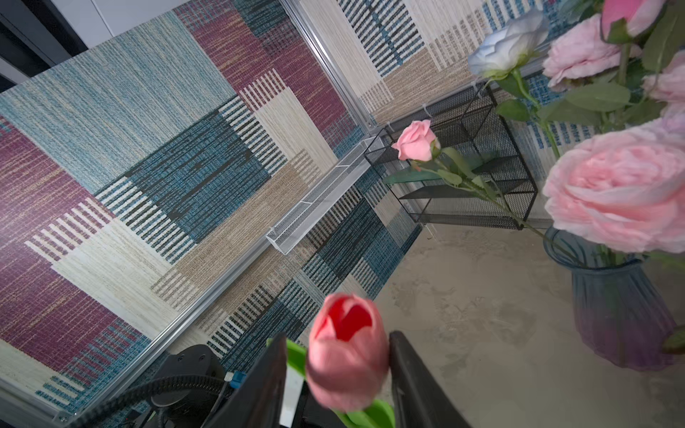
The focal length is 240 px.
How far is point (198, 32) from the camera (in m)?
0.609
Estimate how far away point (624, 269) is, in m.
0.272
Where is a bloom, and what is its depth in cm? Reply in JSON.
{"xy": [348, 354], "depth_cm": 8.6}
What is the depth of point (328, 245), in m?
0.800
